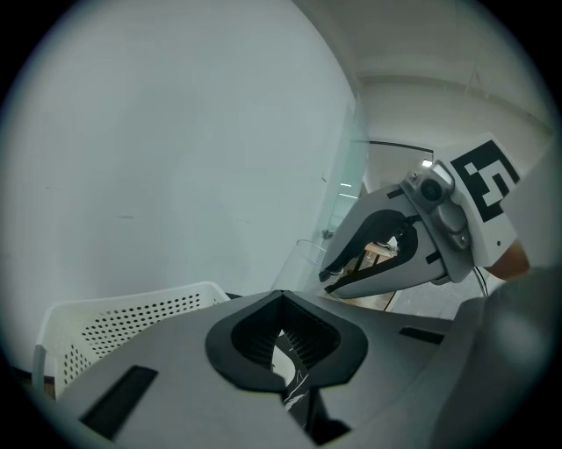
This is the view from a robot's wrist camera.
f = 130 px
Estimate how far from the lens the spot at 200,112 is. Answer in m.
about 0.312 m

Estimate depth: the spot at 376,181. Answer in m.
about 2.920 m

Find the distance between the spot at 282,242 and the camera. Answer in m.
about 0.809 m

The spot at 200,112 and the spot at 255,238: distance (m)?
about 0.561 m

